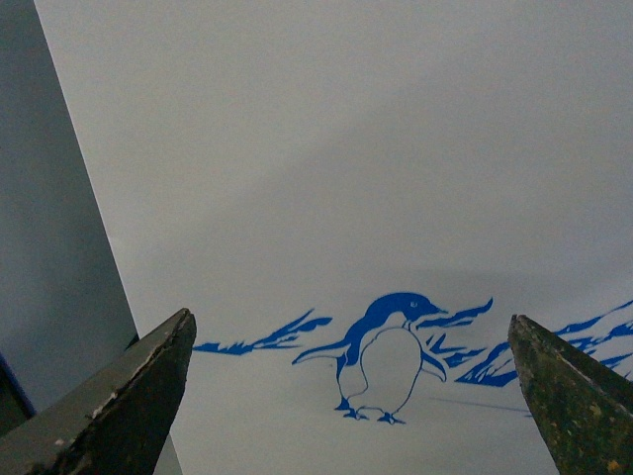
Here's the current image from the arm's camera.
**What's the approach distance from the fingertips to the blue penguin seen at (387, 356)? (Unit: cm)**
11.2 cm

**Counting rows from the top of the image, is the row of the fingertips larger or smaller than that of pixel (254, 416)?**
smaller

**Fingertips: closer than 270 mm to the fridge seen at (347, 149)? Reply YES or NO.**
YES

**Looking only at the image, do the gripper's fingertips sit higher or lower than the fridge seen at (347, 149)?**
lower

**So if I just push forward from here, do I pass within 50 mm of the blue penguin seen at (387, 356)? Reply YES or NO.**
NO

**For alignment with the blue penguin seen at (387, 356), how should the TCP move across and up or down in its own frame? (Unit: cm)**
3.9 cm to the right and 12.7 cm down

